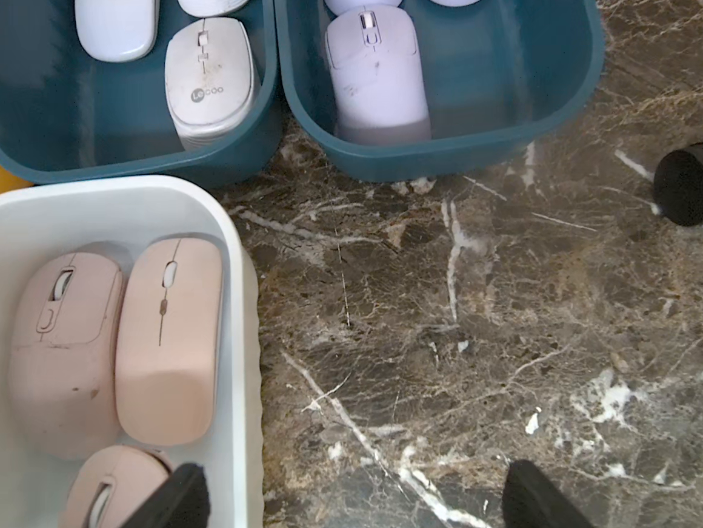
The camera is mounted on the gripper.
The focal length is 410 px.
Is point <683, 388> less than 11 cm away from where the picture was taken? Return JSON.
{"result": false}
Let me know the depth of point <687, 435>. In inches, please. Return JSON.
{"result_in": 8.9}
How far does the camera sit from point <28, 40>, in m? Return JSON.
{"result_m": 0.250}
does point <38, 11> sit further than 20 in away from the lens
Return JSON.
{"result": false}
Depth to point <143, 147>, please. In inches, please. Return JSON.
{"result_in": 11.0}
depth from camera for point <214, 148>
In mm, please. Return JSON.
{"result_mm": 206}
